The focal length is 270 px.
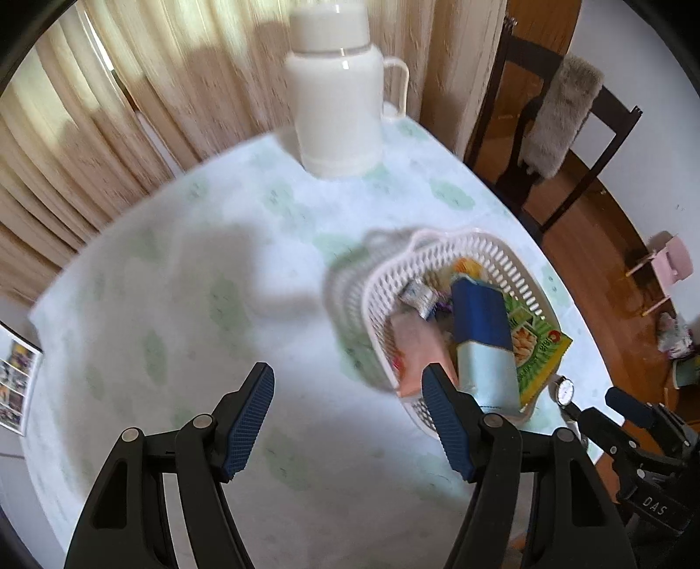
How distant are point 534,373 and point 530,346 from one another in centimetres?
2.4

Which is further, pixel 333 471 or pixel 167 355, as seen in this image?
pixel 167 355

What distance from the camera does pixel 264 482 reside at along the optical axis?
0.724ft

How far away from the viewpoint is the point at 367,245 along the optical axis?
0.31 meters

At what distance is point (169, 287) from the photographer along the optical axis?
30.6cm

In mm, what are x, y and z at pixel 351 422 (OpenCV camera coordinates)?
(3, 123, 243)

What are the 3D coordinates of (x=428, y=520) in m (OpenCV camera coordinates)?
(0.082, 0.232, 0.199)

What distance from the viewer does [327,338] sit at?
10.85 inches

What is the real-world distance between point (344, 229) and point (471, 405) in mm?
276

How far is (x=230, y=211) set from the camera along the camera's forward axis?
34.4 cm

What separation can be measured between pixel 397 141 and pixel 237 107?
0.62 m

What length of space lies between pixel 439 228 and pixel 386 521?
13.61 inches

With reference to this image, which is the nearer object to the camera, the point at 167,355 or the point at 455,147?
the point at 167,355

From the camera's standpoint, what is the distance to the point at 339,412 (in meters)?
0.25

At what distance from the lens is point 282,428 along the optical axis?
243 mm

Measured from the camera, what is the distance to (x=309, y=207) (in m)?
0.34

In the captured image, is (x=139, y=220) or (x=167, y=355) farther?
(x=139, y=220)

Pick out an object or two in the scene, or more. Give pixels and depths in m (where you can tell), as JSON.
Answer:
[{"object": "pink packet", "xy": [416, 345], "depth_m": 0.204}, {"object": "green packet", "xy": [540, 351], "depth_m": 0.187}, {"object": "white thermos jug", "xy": [336, 95], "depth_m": 0.236}, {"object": "small silver packet", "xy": [418, 296], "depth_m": 0.236}, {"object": "printed sheet", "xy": [15, 385]}, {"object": "wristwatch", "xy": [564, 389], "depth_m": 0.225}]
